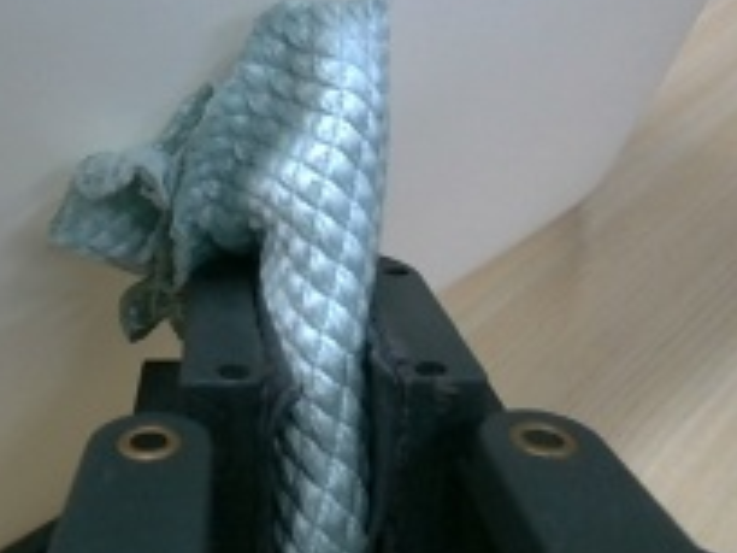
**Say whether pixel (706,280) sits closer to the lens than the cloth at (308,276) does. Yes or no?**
no

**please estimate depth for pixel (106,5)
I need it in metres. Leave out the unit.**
0.072

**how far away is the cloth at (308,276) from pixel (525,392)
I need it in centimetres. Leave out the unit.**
12.3

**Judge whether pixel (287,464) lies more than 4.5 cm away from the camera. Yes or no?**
yes

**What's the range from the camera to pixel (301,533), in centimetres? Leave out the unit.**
8.1

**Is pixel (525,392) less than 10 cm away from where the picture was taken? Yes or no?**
no

